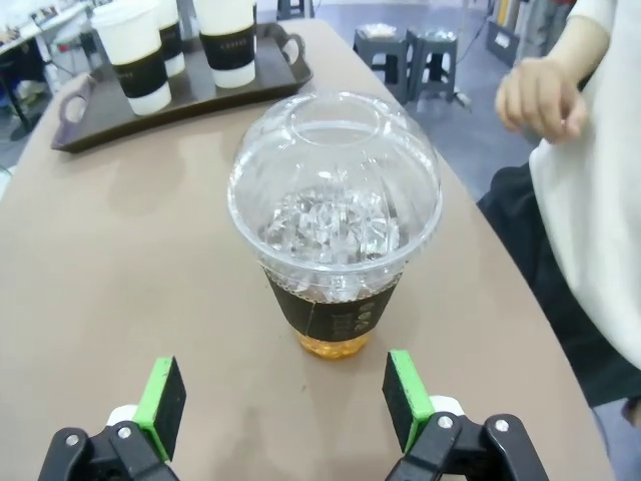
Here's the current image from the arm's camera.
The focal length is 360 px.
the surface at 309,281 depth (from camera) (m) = 0.137
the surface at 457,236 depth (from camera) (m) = 0.314
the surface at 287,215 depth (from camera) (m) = 0.126
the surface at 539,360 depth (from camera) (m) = 0.240
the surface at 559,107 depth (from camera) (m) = 0.270
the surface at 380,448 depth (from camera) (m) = 0.212
